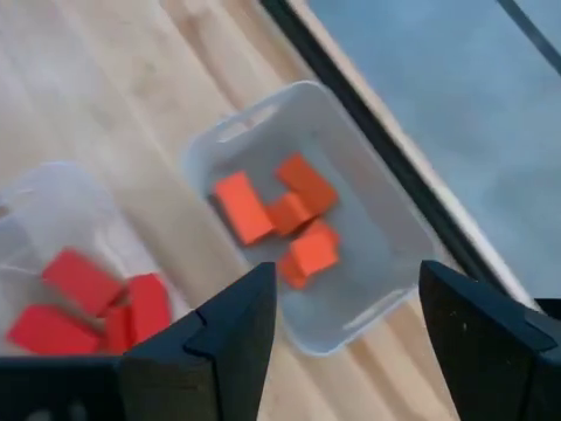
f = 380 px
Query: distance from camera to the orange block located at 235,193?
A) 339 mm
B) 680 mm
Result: A)
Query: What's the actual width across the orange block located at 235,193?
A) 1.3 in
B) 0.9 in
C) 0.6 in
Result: A)
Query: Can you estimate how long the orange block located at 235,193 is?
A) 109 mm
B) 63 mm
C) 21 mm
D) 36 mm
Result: B)
